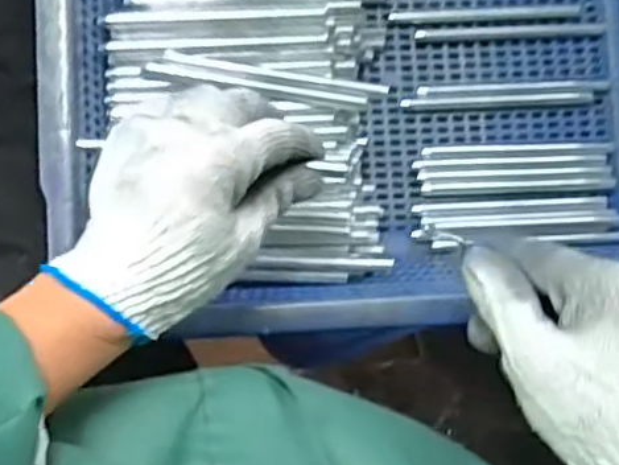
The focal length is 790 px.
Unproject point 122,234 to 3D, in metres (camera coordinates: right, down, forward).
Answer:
(-0.087, 0.001, 0.370)

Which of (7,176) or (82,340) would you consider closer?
(82,340)

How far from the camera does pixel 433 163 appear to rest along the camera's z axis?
59.0 cm

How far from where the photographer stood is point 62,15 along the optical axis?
0.467m

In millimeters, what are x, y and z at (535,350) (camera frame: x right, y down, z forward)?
(94, 49, 327)

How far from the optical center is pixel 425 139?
591 millimetres

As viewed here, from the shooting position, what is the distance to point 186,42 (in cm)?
51.8

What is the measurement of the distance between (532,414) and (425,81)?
33.0 centimetres

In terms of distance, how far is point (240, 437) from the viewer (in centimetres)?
36.4

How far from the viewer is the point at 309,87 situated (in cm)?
51.4

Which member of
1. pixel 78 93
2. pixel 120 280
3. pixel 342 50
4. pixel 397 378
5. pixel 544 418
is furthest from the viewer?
pixel 397 378

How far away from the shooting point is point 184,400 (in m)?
0.387

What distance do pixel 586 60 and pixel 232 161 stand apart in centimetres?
36.0

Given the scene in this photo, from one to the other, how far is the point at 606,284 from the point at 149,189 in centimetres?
20.8

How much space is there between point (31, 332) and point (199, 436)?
89 mm

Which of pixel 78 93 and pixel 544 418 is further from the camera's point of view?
pixel 78 93

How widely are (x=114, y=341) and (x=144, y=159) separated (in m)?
0.086

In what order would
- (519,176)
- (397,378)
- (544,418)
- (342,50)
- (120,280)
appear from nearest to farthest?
(544,418) < (120,280) < (342,50) < (519,176) < (397,378)

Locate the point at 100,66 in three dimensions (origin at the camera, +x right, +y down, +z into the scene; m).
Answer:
(-0.132, -0.105, 0.502)

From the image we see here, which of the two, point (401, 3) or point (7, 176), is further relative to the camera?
point (401, 3)

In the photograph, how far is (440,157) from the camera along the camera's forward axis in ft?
1.935

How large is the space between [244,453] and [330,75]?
0.265m

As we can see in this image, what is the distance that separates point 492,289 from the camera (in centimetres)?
34.9
